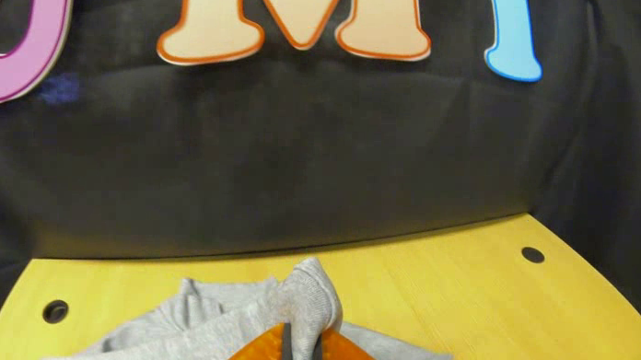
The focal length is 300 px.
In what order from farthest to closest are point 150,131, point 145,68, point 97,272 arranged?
point 97,272, point 150,131, point 145,68

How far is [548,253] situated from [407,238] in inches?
12.90

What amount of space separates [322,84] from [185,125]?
0.168 meters

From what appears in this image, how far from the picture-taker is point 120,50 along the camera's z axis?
9.61 inches

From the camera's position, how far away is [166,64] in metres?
0.273

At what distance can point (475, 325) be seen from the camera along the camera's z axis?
316 millimetres

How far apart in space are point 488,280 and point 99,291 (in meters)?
0.610

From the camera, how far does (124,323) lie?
0.261 metres

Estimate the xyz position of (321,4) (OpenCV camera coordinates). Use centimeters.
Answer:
(0.4, -22.9, 28.1)

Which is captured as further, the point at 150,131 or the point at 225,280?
the point at 225,280

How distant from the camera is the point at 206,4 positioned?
24.9 cm

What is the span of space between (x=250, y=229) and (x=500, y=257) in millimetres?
437

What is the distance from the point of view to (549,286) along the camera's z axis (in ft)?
1.219

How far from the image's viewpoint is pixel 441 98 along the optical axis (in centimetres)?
37.5

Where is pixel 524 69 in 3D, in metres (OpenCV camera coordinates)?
(0.350, -0.223, 0.383)

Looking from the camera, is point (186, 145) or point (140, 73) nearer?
point (140, 73)

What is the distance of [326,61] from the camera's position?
0.315 meters
